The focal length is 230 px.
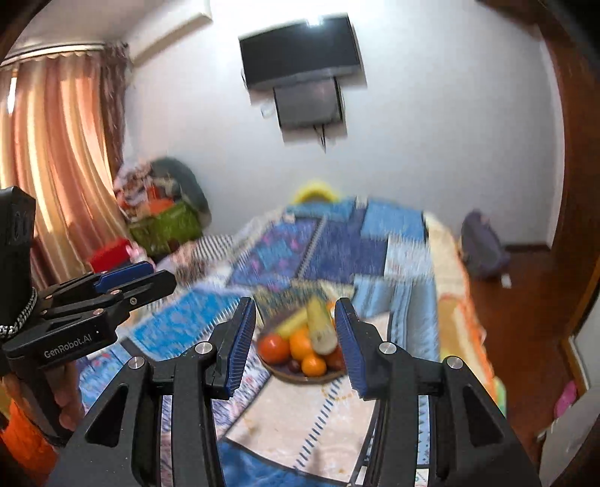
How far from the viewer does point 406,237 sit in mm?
591

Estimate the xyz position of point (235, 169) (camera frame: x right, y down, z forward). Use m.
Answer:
(-0.413, -0.566, 1.570)

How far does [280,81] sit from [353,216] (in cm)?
102.8

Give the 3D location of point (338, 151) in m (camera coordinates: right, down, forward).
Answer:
(0.283, -0.609, 1.350)

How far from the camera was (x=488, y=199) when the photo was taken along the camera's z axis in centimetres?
118.2

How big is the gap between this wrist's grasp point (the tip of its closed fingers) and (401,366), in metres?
0.074

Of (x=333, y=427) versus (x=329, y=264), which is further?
(x=329, y=264)

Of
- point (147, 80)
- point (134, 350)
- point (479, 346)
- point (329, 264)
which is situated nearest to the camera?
point (479, 346)

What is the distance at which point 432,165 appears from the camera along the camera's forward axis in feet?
4.002

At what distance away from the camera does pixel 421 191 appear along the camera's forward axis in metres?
1.323

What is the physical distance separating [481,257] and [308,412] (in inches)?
57.24

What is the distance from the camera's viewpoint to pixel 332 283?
1.750 feet

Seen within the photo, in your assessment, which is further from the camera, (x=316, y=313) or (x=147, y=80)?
(x=147, y=80)

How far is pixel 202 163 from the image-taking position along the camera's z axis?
5.252ft

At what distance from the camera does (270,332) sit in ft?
1.340

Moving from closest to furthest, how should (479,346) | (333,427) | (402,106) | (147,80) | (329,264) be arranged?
1. (333,427)
2. (479,346)
3. (329,264)
4. (402,106)
5. (147,80)

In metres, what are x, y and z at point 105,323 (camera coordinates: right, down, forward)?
(-0.097, 0.039, 0.086)

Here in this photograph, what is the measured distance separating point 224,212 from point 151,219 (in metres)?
0.585

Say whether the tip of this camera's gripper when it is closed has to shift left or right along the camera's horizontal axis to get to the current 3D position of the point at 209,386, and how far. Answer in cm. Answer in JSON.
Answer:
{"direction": "left", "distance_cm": 2.9}

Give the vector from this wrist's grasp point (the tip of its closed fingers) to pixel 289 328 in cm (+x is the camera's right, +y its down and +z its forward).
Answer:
(-0.7, 10.1, 25.7)

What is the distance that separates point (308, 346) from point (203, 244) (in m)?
0.939

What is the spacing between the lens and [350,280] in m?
0.529

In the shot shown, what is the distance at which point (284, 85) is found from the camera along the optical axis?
1.146 m

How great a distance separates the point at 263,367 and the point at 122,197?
1.864m

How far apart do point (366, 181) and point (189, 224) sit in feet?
4.380

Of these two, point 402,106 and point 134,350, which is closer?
point 134,350

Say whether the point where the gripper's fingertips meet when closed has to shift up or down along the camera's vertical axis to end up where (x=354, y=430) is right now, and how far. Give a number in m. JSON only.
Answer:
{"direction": "down", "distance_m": 0.193}
